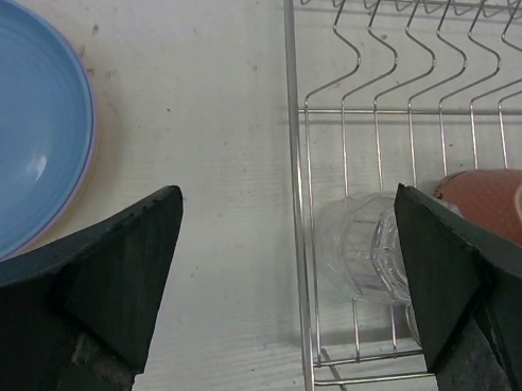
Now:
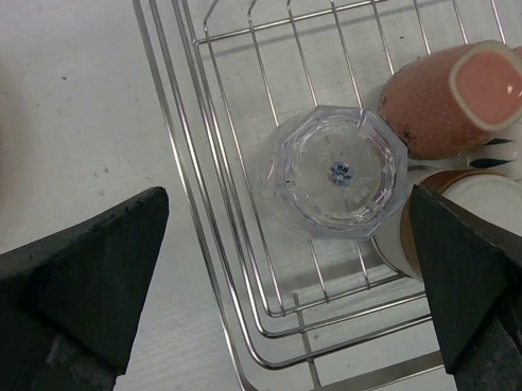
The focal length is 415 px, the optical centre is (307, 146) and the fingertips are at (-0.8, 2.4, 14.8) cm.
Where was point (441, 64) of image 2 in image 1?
[507, 181]
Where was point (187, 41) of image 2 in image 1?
[292, 106]
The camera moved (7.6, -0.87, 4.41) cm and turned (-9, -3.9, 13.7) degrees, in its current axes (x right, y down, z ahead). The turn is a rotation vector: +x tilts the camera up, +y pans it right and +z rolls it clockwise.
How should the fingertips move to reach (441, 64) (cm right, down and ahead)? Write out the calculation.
In image 1: (507, 181)
Lens distortion: small
Without the rotation = (507, 181) rotated by (9, 3.9, -13.7) degrees = (540, 62)
Shift in x = 540 - 441 = 99 px
Pixels from centre = 540 - 307 = 233 px
Depth = (focal length · move right - pixels from centre · move ahead) / shift = (415 · 7.6 - 233 · 4.41) / 99 = (3154 - 1027.53) / 99 = 2126.47 / 99 = 21.5 cm
Right of the camera = (x - centre x) · depth / focal length = (441 - 307) · 21.5 / 415 = 6.9 cm
Down from the camera = (y - centre y) · depth / focal length = (64 - 146) · 21.5 / 415 = -4.2 cm
From the fingertips = (right, down, depth) - fingertips = (6.9, -4.2, 21.5) - (-0.8, 2.4, 14.8) = (7.7, -6.6, 6.7) cm
Would the fingertips close on that exact spot? no
